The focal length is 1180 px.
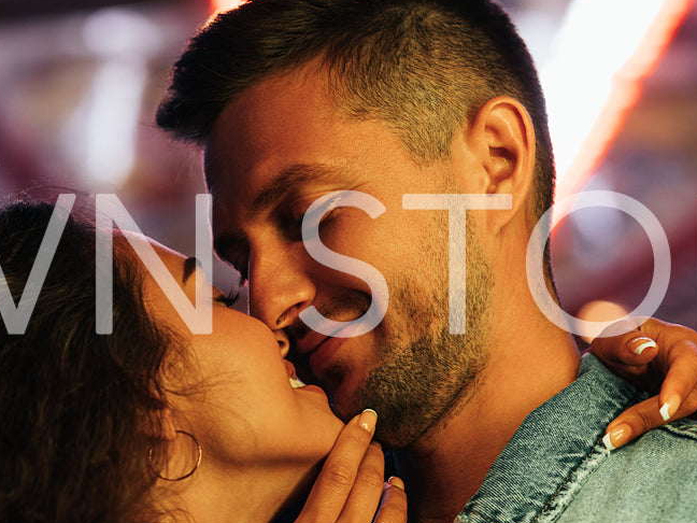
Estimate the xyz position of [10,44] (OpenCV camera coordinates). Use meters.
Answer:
(-1.62, -1.04, 5.61)

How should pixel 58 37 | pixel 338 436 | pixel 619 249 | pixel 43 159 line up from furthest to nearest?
pixel 619 249 > pixel 43 159 > pixel 58 37 > pixel 338 436

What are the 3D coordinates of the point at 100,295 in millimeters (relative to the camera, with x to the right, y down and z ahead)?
(-362, 50, 1708)

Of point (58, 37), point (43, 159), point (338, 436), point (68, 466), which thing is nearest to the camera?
point (68, 466)

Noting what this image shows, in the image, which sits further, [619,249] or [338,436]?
[619,249]

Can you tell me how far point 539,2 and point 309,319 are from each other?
3811mm

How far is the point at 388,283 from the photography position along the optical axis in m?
1.79

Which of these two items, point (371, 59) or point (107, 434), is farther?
point (371, 59)

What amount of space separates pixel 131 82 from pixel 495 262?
442 centimetres

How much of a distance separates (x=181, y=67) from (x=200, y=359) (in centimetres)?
55

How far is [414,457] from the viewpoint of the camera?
189cm

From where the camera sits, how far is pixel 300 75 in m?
1.89

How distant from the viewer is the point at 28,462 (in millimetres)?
1493

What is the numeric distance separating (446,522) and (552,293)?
0.43 meters

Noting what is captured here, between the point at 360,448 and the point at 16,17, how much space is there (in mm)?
4184

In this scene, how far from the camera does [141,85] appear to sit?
603 cm

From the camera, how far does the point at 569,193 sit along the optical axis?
23.0ft

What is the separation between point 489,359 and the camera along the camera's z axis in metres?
1.86

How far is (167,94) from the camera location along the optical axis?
6.78 feet

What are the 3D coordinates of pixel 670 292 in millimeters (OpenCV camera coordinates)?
(2412, 233, 8975)

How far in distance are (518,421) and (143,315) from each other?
1.93 ft

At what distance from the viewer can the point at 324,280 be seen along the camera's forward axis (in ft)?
5.99
